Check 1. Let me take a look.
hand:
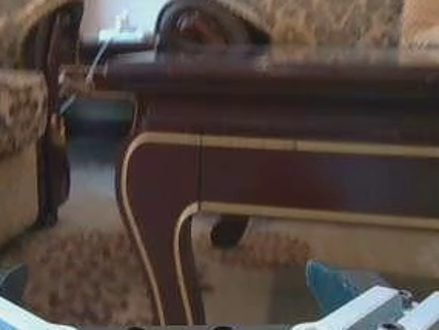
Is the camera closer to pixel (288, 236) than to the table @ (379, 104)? No
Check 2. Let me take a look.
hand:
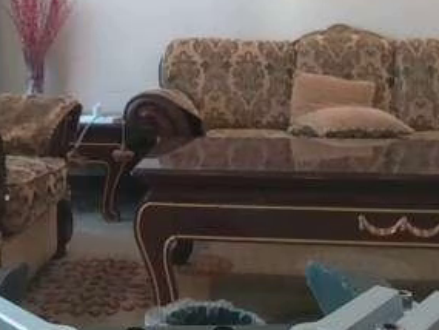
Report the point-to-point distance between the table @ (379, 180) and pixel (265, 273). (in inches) 33.5 in
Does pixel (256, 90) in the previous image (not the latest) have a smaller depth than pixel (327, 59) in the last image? Yes
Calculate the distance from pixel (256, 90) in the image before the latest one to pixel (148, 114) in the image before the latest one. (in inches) 5.8 in
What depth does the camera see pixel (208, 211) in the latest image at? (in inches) 66.2 in
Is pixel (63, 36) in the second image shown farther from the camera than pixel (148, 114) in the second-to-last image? Yes
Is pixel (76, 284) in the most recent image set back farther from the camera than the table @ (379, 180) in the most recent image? Yes
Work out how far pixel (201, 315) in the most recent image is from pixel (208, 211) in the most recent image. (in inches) 15.7 in
